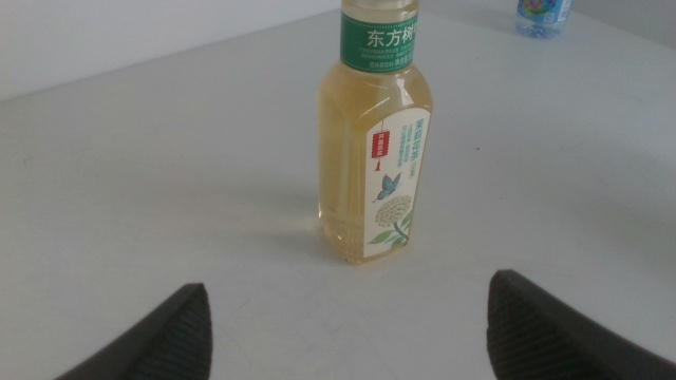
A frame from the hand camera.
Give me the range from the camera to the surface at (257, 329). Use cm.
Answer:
About 30.4 cm.
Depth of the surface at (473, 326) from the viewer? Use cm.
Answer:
About 30.9 cm.
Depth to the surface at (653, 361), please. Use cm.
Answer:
About 7.6 cm.
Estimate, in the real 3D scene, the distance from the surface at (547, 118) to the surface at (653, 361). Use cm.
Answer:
About 45.6 cm.
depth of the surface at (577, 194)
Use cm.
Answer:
About 40.4 cm.
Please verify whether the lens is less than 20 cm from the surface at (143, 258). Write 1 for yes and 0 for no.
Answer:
0
